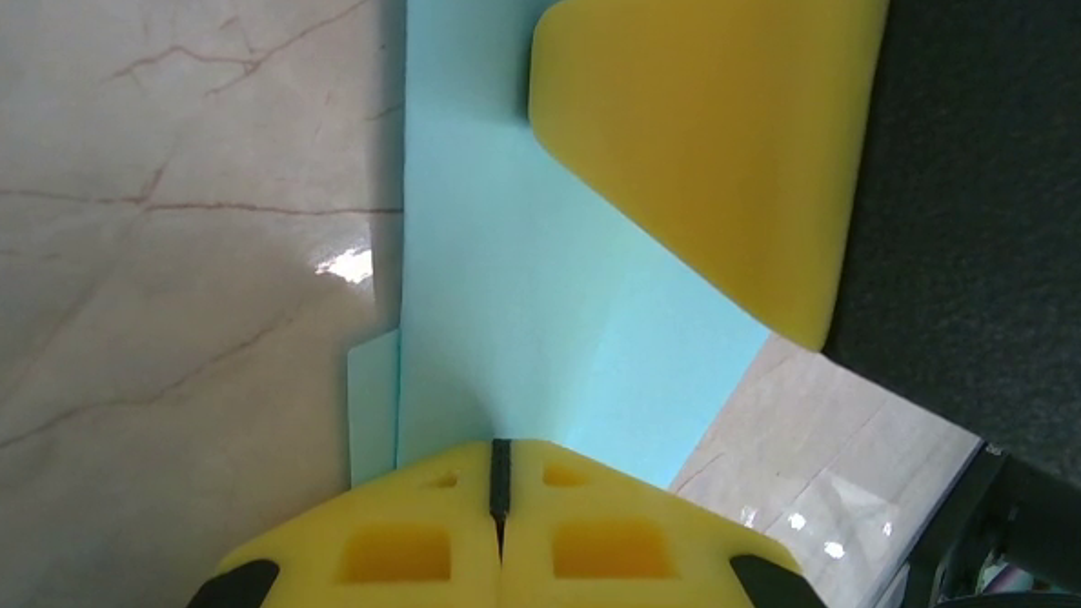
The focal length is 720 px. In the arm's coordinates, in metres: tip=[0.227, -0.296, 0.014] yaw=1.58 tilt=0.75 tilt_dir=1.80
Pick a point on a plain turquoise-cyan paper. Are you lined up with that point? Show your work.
Plain turquoise-cyan paper: pixel (554, 326)
Where the gripper would land if lowered straight down: (488, 472)
Error right in the picture ≈ 0.010 m
Error up in the picture ≈ 0.018 m
Picture right, in the arm's axes = (cos(yaw), sin(yaw)) = (cos(1.58), sin(1.58)) = (-0.009, 1.000)
Picture up, in the arm's axes = (-sin(yaw), cos(yaw)) = (-1.000, -0.009)
Move = error right × picture right + error up × picture up = 0.010 × (-0.009, 1.000) + 0.018 × (-1.000, -0.009) = (-0.018, 0.010) m
Target = tip + move = (0.227, -0.296) + (-0.018, 0.010) = (0.209, -0.286) m
Length of the move = √((-0.018)² + 0.010²) = 0.021 m
Lined up (within 0.02 m)? 0.021 ≥ 0.02, so no
